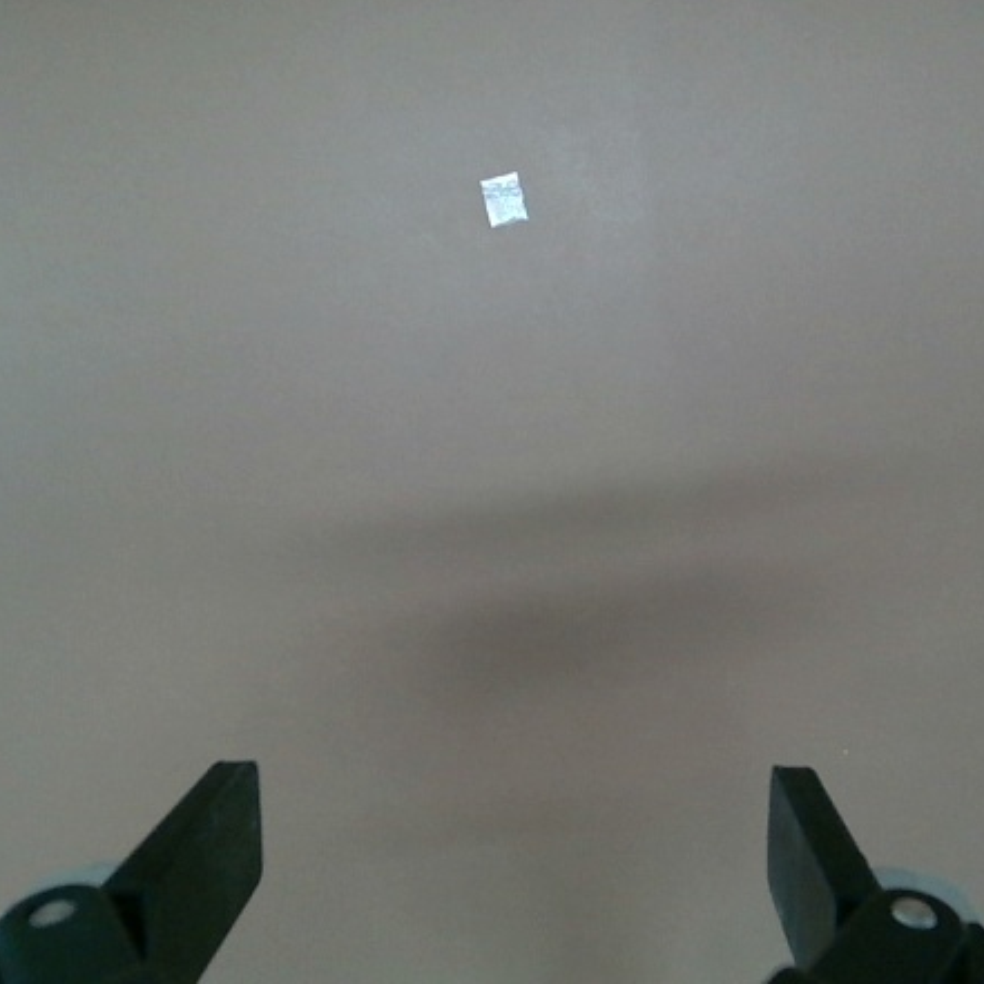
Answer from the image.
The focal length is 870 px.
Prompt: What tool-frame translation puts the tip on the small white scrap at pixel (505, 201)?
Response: 32 mm to the left, 189 mm up and 396 mm forward.

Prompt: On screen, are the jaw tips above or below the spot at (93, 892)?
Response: Above.

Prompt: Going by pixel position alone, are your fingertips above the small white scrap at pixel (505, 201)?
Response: No.

